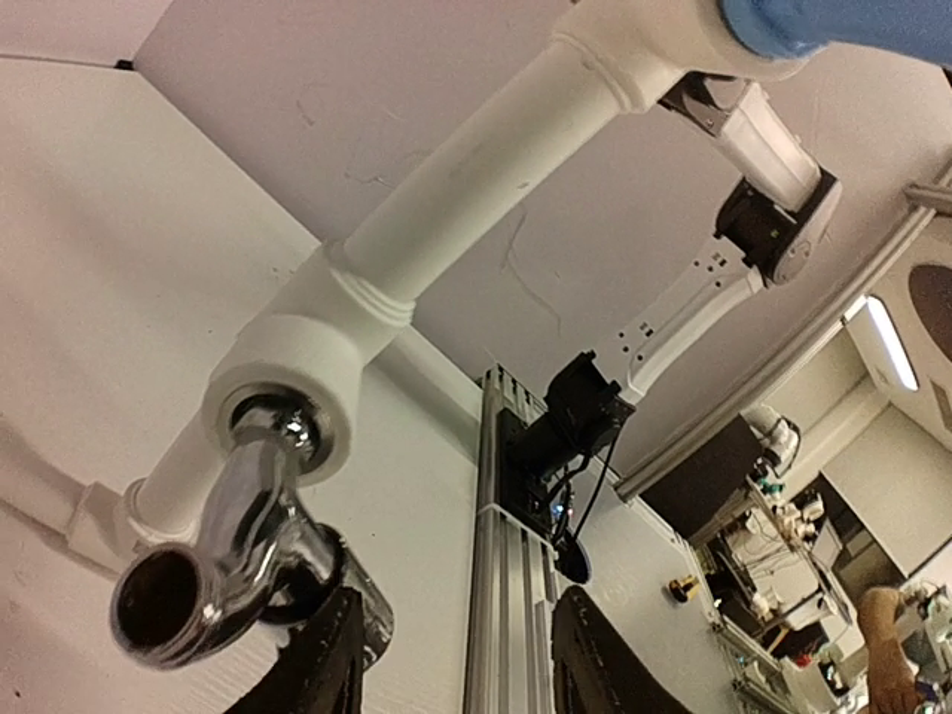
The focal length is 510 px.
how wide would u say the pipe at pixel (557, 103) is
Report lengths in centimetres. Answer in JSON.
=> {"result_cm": 2.3}
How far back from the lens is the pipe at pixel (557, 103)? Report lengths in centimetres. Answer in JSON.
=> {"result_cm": 11.0}
